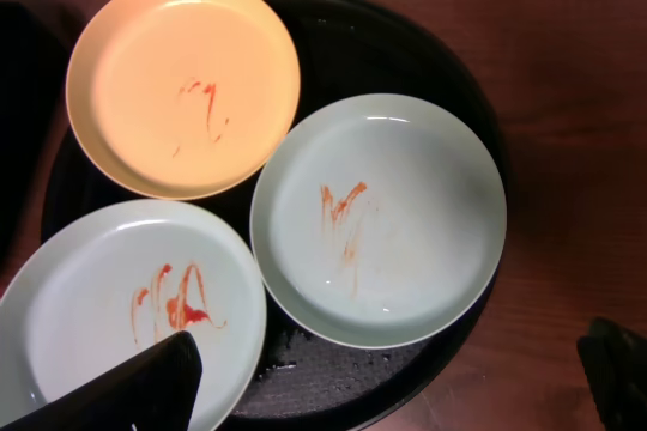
If the robot shifts sideways to the camera's left, does it go toward or away from the yellow plate at (185, 77)? Toward.
When adding a border on one side to centre the yellow plate at (185, 77), which side gets the border, right or left? Left.
